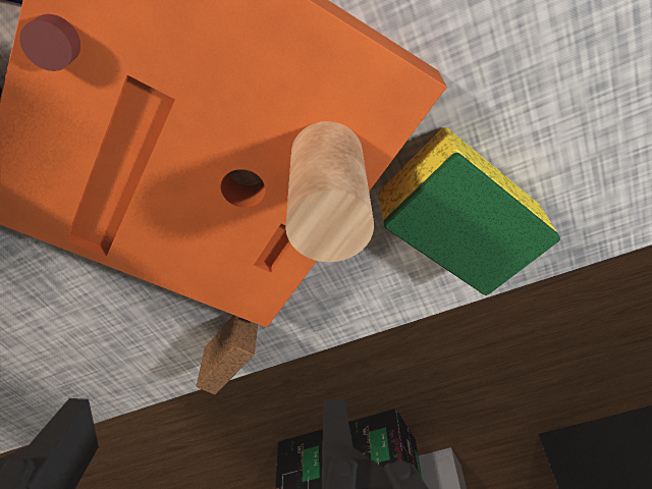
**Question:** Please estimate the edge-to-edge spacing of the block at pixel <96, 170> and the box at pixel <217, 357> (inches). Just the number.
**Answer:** 0.5

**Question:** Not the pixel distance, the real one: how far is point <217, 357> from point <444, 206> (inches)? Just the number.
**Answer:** 7.5

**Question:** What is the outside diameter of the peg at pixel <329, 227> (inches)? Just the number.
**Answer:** 1.5

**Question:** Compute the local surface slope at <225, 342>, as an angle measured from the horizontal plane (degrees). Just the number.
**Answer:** 90

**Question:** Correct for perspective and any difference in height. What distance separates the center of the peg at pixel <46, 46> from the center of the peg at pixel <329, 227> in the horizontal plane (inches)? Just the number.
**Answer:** 5.5

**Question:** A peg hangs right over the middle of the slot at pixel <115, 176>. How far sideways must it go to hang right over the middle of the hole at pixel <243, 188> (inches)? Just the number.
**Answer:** 2.7

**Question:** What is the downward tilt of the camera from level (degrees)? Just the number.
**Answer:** 53

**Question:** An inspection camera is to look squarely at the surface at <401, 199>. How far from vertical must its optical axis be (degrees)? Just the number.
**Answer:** 89

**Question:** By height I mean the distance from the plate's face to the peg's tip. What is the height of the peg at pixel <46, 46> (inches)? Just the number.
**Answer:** 0.4

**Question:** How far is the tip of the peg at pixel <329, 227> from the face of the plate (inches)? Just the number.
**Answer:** 2.6

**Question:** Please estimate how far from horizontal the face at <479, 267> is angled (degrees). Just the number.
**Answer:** 0

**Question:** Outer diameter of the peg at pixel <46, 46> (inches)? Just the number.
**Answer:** 0.9

